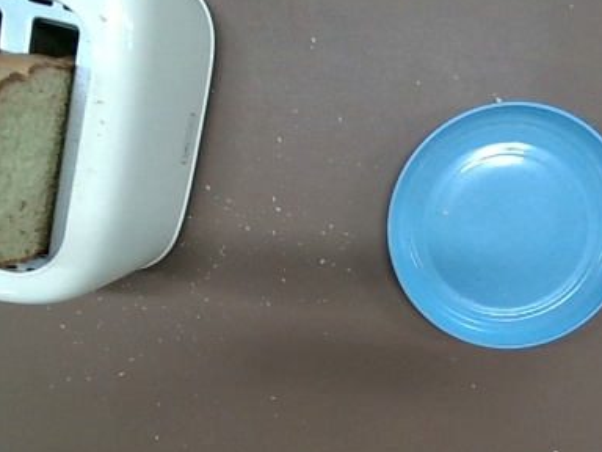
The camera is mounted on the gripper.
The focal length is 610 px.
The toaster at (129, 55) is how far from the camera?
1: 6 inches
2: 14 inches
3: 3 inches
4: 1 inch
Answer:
2
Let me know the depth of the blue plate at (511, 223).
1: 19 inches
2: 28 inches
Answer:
1
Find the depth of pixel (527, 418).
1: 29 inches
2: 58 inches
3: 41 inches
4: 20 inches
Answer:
4
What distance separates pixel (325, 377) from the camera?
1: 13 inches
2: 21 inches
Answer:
2
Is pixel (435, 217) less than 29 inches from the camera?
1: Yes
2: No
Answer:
1
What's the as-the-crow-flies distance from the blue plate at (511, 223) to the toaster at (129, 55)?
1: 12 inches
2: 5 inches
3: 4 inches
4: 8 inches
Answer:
1
